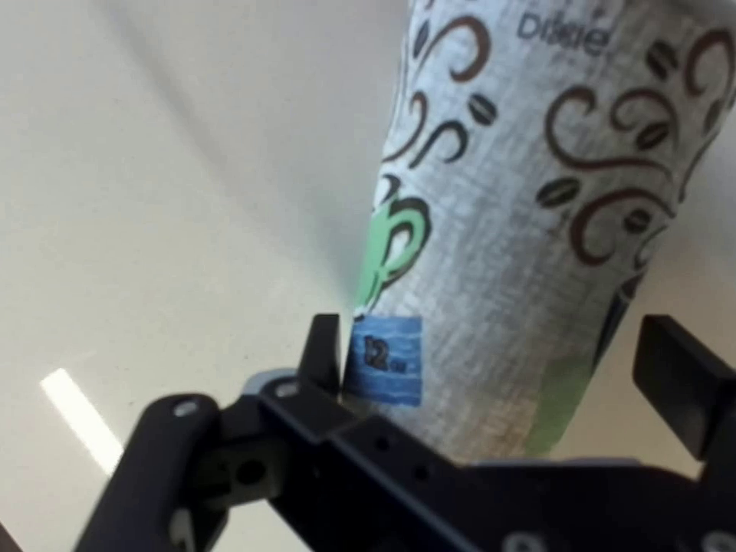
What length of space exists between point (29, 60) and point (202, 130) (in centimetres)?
5.8

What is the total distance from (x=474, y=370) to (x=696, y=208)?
0.117 metres

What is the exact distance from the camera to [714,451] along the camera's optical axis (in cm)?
8.9

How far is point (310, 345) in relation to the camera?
13.9cm

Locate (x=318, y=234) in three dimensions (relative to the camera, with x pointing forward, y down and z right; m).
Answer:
(0.187, -0.014, -0.016)

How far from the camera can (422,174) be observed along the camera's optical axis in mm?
129

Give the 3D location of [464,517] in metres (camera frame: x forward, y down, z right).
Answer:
(0.074, 0.032, 0.013)

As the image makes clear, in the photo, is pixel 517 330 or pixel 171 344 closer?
pixel 517 330

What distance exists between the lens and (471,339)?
0.416 feet

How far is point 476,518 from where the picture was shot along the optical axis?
73 mm

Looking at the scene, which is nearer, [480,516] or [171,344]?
[480,516]

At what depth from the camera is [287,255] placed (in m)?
0.187

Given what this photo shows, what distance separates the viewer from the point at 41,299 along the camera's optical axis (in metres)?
0.185

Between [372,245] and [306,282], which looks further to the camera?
[306,282]

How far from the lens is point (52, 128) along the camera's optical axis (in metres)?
0.183

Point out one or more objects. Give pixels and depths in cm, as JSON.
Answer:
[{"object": "stacked cups", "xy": [494, 231], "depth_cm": 12.1}]

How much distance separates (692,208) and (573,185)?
102 mm
